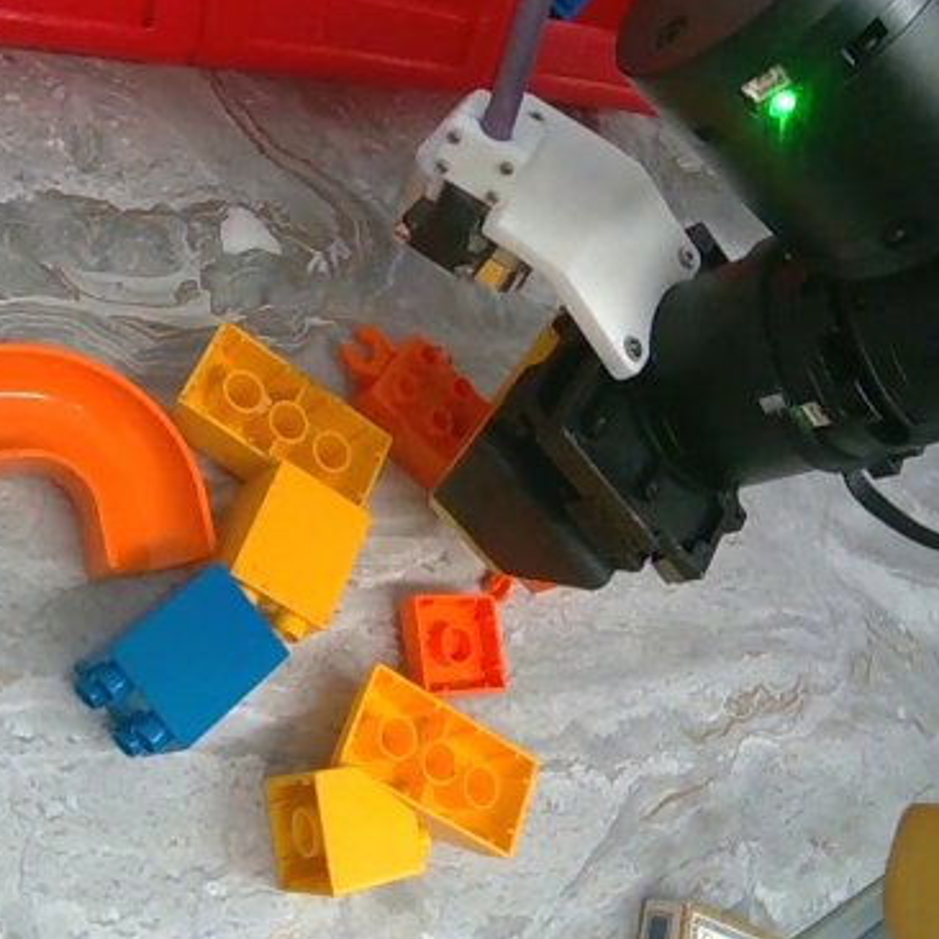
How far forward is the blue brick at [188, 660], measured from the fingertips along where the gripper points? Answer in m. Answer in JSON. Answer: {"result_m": 0.140}
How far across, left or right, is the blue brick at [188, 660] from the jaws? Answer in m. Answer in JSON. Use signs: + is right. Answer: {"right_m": -0.047}
